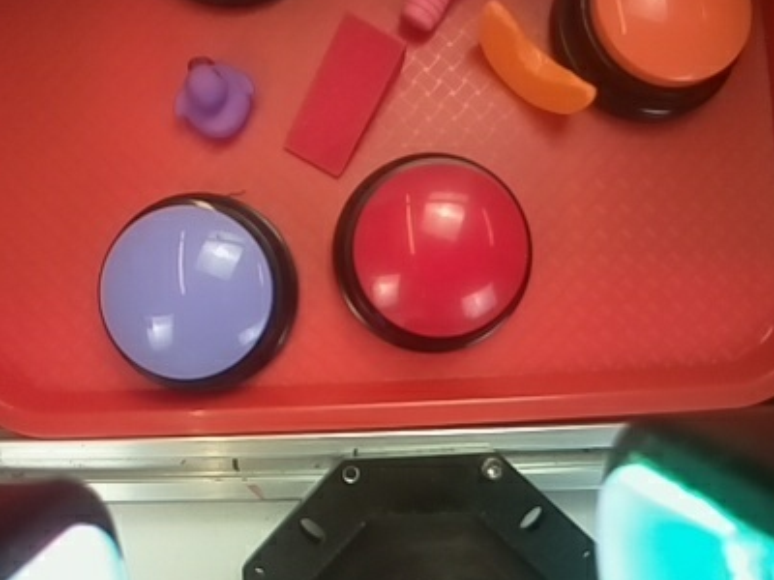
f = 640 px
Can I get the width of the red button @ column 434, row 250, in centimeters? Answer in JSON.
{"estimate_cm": 8.2}

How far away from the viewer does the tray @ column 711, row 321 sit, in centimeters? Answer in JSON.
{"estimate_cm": 29.1}

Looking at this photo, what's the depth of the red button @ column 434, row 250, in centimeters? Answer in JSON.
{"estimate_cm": 25.9}

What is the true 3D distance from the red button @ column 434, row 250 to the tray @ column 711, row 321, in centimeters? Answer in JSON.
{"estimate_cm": 13.9}

